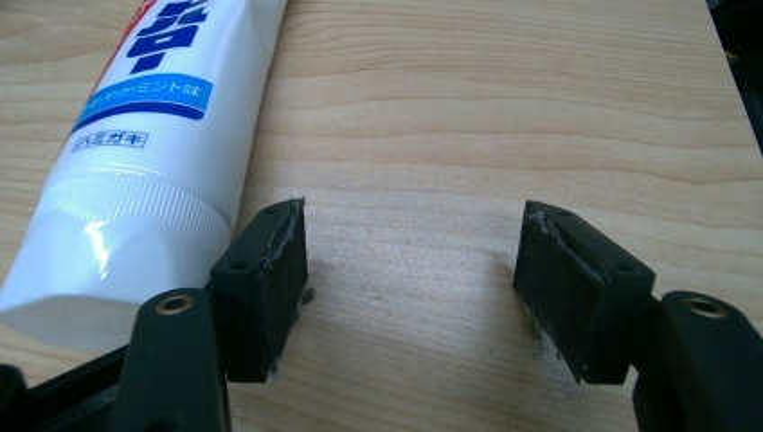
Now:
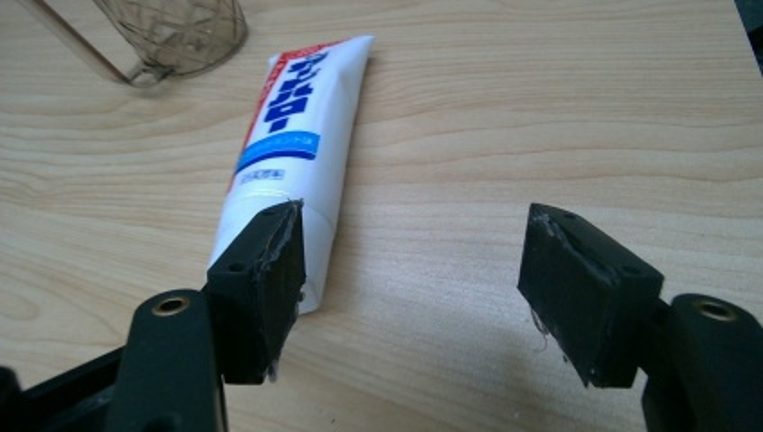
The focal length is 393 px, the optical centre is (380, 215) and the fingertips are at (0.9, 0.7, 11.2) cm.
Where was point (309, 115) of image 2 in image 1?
[197, 52]
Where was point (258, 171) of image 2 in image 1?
[104, 133]
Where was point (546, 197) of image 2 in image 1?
[510, 190]
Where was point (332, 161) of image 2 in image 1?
[232, 124]
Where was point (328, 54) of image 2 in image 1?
out of view
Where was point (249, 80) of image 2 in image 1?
[122, 2]
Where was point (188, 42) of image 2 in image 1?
out of view
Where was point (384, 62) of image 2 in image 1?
[313, 1]
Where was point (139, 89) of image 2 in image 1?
out of view
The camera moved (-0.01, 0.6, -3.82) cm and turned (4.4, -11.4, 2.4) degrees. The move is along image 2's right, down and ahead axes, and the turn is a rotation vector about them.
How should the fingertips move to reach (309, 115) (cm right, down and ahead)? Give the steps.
In image 1: (197, 52)
Lens distortion: small
Without the rotation = (197, 52) rotated by (-4.4, 11.4, -2.4) degrees = (283, 101)
Shift in x = 283 − 309 = -26 px
Pixels from centre = 283 − 380 = -97 px
Depth = (focal length × move right − pixels from centre × move ahead) / shift = (393 × (-0.01) − (-97) × (-3.82)) / (-26) = (-3.93 − 370.54) / (-26) = -374.47 / (-26) = 14.4 cm
Right of the camera = (x − centre x) × depth / focal length = (309 − 380) × 14.4 / 393 = -2.6 cm
Down from the camera = (y − centre y) × depth / focal length = (115 − 215) × 14.4 / 393 = -3.7 cm
Offset = (right, down, depth) − fingertips = (-2.6, -3.7, 14.4) − (0.9, 0.7, 11.2) = (-3.5, -4.4, 3.2) cm
Between the fingers? no
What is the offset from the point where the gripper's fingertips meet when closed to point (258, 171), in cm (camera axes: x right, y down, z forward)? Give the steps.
In image 1: (104, 133)
Lens distortion: small
Without the rotation = (104, 133) rotated by (-4.4, 11.4, -2.4) degrees = (208, 180)
Shift in x = 208 − 258 = -50 px
Pixels from centre = 208 − 380 = -172 px
Depth = (focal length × move right − pixels from centre × move ahead) / shift = (393 × (-0.01) − (-172) × (-3.82)) / (-50) = (-3.93 − 657.04) / (-50) = -660.97 / (-50) = 13.2 cm
Right of the camera = (x − centre x) × depth / focal length = (258 − 380) × 13.2 / 393 = -4.1 cm
Down from the camera = (y − centre y) × depth / focal length = (171 − 215) × 13.2 / 393 = -1.5 cm
Offset = (right, down, depth) − fingertips = (-4.1, -1.5, 13.2) − (0.9, 0.7, 11.2) = (-5.0, -2.2, 2.0) cm
Between the fingers? no
